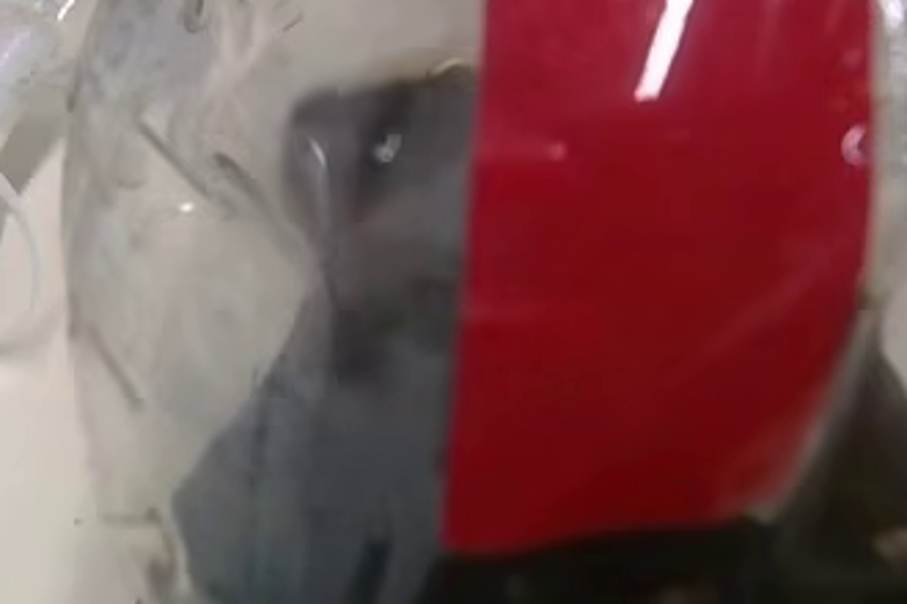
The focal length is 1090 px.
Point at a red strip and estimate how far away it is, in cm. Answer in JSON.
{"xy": [674, 179], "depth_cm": 5.2}
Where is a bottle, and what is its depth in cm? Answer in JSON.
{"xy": [619, 253], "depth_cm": 5.3}
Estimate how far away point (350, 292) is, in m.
0.077
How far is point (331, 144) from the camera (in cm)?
8.9
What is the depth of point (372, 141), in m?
0.084
